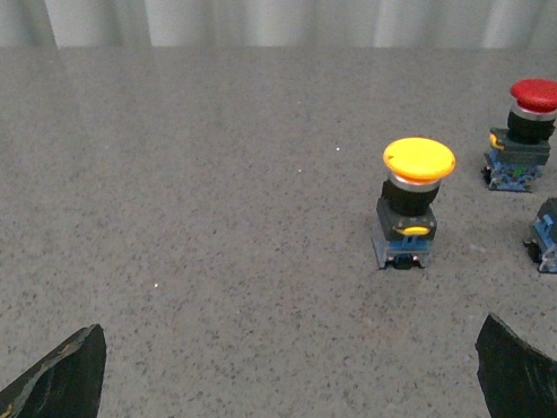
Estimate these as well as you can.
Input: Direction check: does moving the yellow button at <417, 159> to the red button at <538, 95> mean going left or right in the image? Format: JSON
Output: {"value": "right"}
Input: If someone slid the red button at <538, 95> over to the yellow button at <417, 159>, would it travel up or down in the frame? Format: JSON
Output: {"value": "down"}
